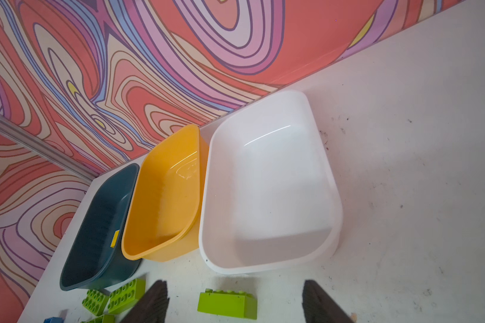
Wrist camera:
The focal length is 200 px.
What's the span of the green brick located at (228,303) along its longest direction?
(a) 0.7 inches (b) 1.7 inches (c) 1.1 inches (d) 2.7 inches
(d) 2.7 inches
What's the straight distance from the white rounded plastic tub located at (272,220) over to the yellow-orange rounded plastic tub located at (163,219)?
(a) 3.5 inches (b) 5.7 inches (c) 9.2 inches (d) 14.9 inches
(c) 9.2 inches
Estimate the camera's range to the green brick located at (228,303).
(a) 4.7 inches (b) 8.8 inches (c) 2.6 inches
(b) 8.8 inches
